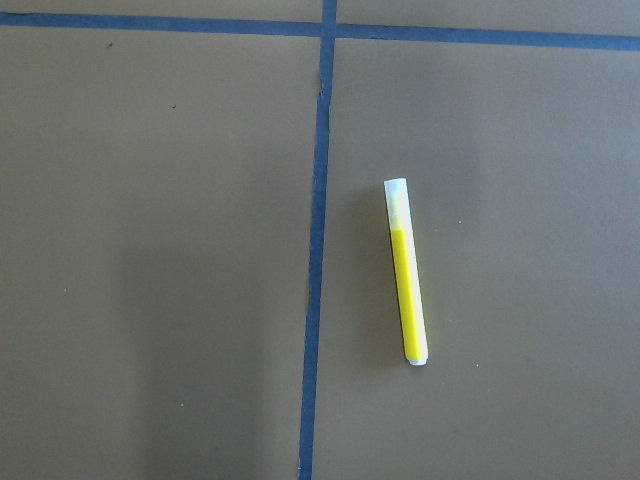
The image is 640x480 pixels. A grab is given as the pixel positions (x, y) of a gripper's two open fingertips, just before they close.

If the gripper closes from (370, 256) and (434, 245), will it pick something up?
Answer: Yes

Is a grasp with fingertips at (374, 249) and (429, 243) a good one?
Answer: Yes

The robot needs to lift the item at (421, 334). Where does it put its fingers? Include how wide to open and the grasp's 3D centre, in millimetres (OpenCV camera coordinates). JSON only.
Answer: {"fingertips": [[379, 274], [431, 268]], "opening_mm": 37, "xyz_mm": [61, 24, 335]}

